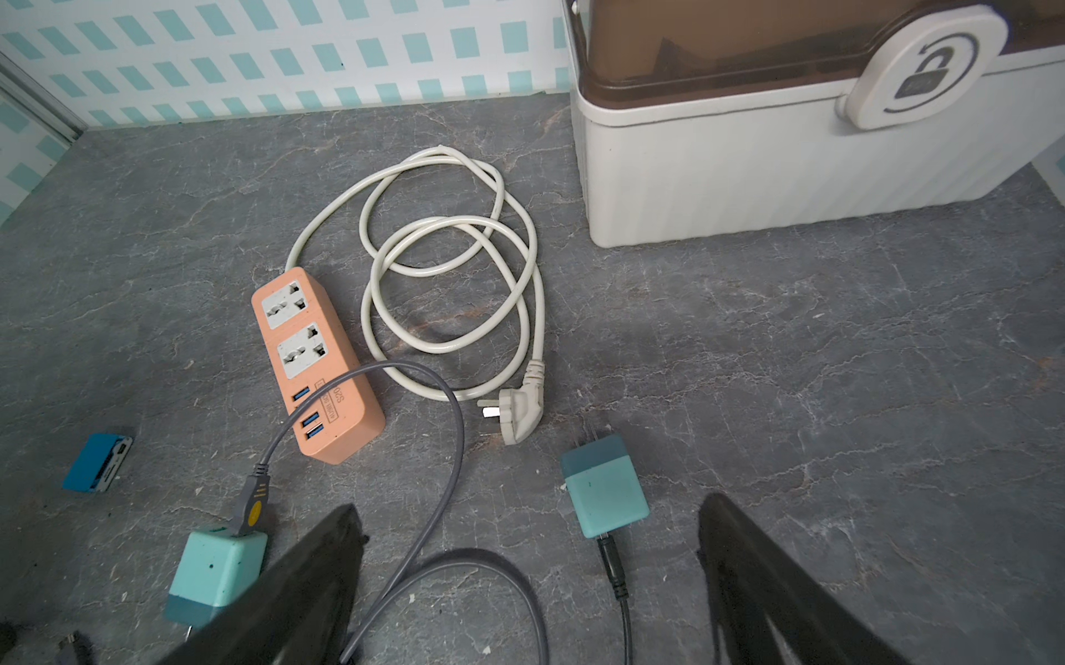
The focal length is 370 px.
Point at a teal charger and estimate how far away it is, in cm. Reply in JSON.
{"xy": [604, 488], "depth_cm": 22.1}
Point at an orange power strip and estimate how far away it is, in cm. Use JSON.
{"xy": [308, 344], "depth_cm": 29.1}
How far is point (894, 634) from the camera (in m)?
0.20
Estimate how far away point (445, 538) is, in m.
0.24
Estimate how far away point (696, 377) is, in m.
0.27
